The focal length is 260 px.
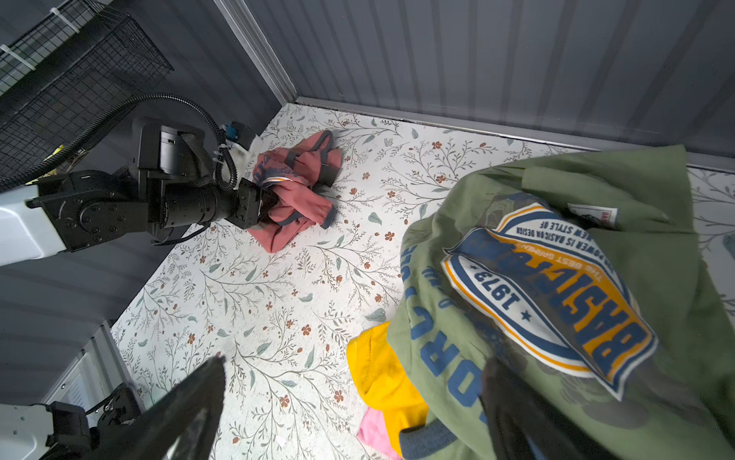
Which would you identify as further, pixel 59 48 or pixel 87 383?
pixel 87 383

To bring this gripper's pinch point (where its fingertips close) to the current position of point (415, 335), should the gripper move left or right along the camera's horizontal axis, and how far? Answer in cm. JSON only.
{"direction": "right", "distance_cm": 4.8}

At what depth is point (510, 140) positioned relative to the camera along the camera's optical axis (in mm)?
437

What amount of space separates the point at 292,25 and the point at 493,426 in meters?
0.715

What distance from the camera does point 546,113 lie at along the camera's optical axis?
1.381 ft

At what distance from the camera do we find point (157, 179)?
0.309 meters

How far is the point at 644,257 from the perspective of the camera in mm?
207

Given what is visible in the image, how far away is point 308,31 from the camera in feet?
1.862

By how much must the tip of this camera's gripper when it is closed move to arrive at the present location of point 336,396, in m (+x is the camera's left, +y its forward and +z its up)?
(0.024, 0.266, -0.174)

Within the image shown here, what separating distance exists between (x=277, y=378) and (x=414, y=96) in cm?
56.0

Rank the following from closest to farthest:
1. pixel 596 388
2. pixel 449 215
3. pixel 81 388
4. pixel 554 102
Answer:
pixel 596 388 → pixel 449 215 → pixel 554 102 → pixel 81 388

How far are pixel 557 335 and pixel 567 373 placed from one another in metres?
0.022

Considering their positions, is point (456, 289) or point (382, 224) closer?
point (456, 289)

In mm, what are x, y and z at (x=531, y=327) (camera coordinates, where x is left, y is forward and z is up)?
(-127, 184, -69)

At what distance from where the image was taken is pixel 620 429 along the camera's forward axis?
0.536ft

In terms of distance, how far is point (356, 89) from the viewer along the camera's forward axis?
636 mm

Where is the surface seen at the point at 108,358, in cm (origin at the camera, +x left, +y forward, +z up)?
(53.7, 56.3, -27.4)

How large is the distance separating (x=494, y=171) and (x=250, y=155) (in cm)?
37.3

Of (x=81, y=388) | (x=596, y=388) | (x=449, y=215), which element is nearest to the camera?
(x=596, y=388)

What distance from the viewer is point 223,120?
2.269 ft

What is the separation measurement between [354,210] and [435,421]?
343mm

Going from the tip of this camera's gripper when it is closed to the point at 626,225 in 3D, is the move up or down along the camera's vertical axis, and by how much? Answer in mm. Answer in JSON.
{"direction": "up", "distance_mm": 50}

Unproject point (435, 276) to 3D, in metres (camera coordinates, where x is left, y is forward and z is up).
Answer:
(-0.070, 0.224, -0.042)

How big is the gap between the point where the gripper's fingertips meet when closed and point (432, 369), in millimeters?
122

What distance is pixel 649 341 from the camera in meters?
0.179

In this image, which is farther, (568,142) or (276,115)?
(276,115)

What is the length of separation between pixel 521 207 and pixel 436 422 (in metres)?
0.192
